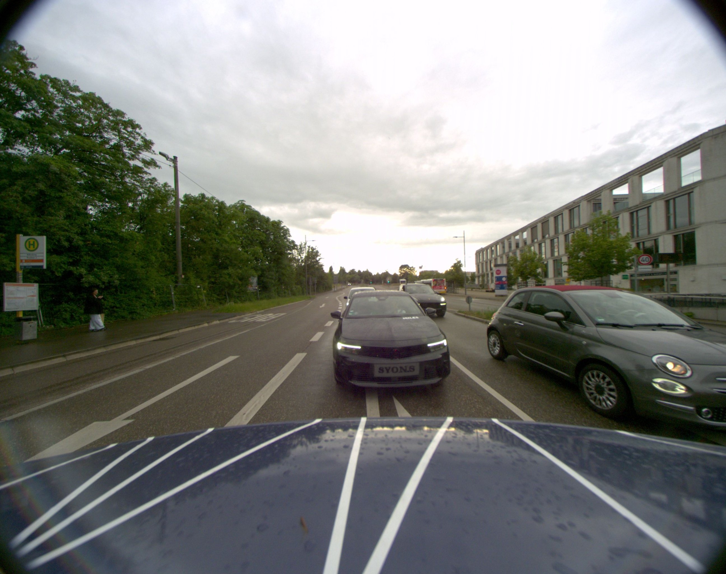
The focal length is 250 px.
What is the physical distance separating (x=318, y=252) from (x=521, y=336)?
2508 inches

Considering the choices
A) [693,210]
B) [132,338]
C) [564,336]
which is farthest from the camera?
[693,210]

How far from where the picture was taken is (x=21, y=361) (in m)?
6.45

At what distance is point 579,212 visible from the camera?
134ft

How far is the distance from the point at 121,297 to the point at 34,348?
6.85 metres

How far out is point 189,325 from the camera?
1219 cm

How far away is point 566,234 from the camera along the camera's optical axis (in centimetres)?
4441

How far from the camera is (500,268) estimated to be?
3182 centimetres

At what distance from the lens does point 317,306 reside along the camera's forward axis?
76.8 ft

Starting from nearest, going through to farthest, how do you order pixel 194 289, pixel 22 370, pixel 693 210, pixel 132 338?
pixel 22 370, pixel 132 338, pixel 194 289, pixel 693 210

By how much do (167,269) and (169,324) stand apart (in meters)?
9.78

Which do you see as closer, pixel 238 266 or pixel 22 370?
pixel 22 370

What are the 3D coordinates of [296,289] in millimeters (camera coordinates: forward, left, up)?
(48149, 12897, 148)

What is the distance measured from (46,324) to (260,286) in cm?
2322

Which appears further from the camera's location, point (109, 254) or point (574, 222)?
point (574, 222)

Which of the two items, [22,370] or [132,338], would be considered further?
[132,338]

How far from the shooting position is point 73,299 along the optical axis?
11.7 m

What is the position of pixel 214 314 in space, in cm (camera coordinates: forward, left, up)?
(1669, 981, -164)

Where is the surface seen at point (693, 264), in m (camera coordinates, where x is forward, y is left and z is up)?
(25.00, -32.32, 2.48)

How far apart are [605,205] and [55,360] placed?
5232 cm

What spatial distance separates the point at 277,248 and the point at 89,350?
102 ft

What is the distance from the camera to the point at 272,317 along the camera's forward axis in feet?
52.3

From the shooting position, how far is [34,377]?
5787 mm
